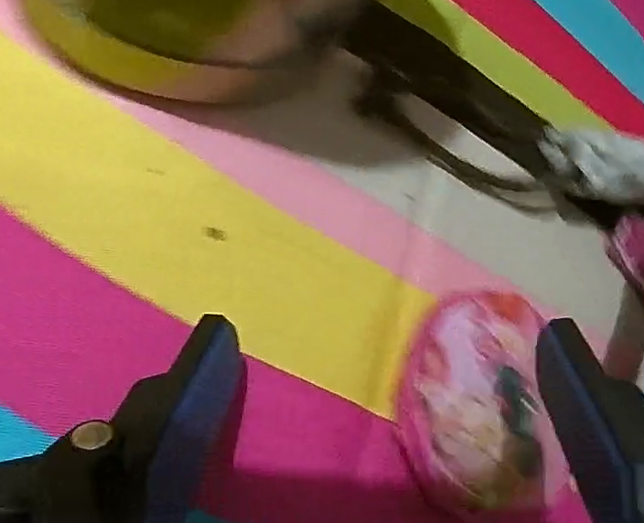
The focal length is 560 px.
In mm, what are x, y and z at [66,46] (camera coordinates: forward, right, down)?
(148, -79, -61)

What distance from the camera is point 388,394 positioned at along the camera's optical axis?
0.16 metres

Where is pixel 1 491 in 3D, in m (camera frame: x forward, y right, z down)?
(0.074, -0.051, 0.038)

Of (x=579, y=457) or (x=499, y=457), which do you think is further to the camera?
(x=499, y=457)

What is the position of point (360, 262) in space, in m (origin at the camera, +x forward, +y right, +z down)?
(0.176, 0.012, 0.000)

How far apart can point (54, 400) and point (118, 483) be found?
5.5cm

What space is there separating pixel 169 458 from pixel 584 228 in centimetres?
21.6

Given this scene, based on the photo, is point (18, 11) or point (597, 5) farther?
point (597, 5)

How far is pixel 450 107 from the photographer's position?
228 millimetres

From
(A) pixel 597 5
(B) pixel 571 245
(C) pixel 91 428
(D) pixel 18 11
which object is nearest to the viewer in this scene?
(C) pixel 91 428

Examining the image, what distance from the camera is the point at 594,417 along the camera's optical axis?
8.5 cm

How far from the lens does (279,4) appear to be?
0.448 ft

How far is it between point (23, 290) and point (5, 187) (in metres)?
0.03

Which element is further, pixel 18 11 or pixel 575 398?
pixel 18 11

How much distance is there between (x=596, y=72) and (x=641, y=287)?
16.7cm

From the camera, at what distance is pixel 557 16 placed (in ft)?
1.06

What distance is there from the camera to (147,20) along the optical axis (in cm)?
13.5

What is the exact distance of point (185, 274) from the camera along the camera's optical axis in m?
0.15

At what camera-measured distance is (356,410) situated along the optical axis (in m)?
0.15

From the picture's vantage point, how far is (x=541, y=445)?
0.475 feet

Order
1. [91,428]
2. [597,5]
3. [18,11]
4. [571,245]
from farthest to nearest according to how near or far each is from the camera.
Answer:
[597,5], [571,245], [18,11], [91,428]

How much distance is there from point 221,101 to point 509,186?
0.12m
